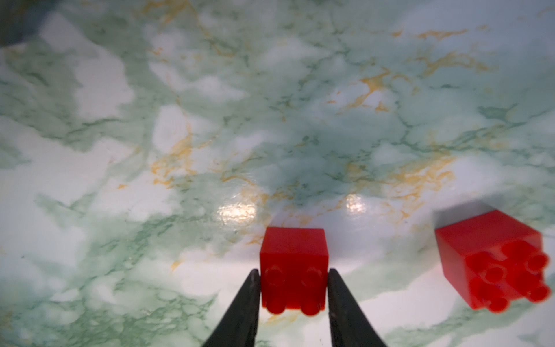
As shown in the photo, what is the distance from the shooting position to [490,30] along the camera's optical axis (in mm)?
79

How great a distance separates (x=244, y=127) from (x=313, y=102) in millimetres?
34

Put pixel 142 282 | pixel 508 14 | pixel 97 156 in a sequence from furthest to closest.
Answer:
pixel 142 282 → pixel 97 156 → pixel 508 14

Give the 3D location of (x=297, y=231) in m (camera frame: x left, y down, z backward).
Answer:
(-0.005, 0.030, -0.101)

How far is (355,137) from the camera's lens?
92mm

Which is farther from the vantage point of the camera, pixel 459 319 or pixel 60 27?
pixel 459 319

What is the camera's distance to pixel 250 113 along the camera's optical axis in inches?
3.59

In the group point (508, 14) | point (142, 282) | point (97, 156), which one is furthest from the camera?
point (142, 282)

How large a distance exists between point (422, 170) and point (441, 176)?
0.010m

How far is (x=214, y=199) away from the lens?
10.4 cm

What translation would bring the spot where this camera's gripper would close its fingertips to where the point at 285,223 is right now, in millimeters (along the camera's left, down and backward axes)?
(2, -24, -10)

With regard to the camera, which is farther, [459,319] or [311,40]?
[459,319]

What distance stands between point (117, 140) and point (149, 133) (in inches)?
0.70

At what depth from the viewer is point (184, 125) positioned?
9.4cm

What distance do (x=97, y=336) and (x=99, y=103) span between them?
0.149 metres

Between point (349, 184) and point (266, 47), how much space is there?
0.231ft

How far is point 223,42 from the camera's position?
0.275ft

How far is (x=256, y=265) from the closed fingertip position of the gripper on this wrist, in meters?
0.027

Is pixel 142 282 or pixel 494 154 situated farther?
pixel 142 282

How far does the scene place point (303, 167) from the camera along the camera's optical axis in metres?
0.097

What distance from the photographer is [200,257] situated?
0.114 meters

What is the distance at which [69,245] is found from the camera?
0.115 meters

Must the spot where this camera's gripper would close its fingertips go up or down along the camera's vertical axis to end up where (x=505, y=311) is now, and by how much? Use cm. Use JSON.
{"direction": "down", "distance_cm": 2.9}

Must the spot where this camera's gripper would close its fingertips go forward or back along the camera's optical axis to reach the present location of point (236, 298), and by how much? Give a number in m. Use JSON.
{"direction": "back", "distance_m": 0.022}

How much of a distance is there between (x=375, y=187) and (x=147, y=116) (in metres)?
0.117

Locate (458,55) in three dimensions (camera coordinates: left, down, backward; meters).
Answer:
(-0.071, -0.045, -0.082)

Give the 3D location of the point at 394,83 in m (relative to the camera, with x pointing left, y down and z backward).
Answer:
(-0.046, -0.035, -0.085)
